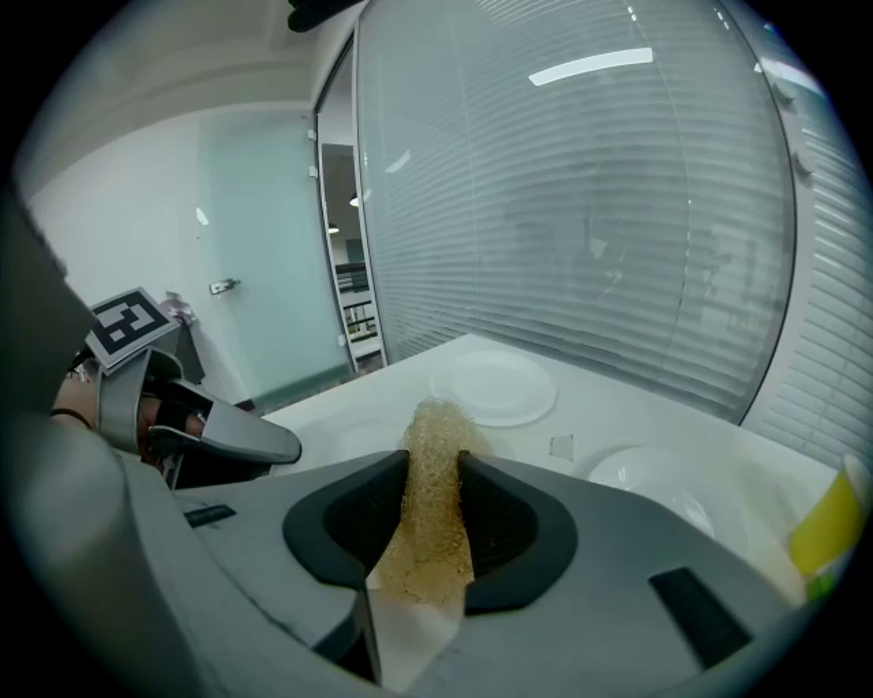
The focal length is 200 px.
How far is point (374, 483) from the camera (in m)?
0.074
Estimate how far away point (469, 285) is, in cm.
46.5
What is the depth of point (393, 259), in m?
0.676
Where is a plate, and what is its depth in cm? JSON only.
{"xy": [501, 389], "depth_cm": 24.6}
